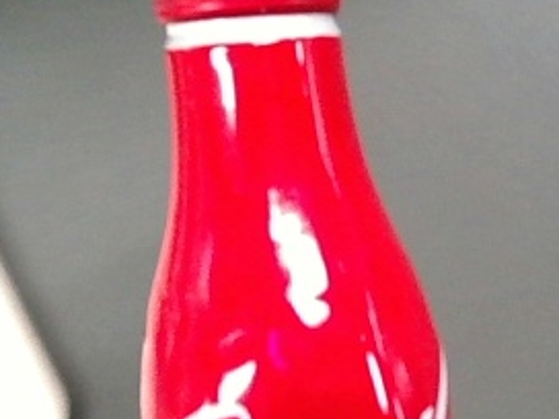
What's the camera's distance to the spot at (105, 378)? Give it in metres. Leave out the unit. 0.42
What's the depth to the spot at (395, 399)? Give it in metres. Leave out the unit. 0.11
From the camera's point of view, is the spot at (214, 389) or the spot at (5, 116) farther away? spot at (5, 116)
